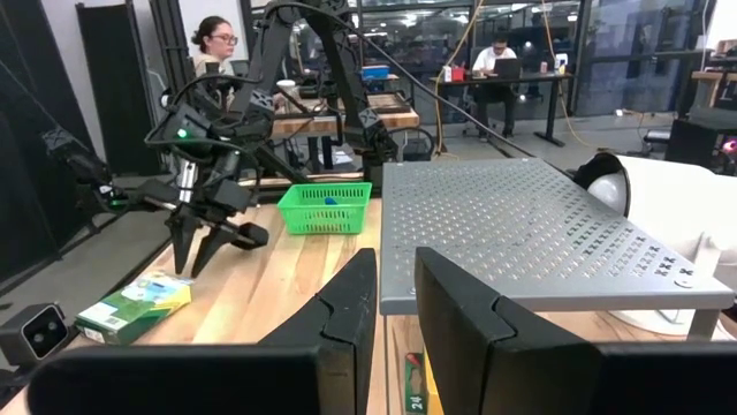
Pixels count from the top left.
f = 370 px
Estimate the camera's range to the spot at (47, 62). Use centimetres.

256.7 cm

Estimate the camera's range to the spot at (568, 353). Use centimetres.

4.3 cm

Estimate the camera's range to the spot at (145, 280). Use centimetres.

47.6 cm

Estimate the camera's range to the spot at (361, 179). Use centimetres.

83.8 cm

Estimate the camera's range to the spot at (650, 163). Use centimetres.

36.2 cm

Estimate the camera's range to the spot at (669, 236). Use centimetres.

33.6 cm

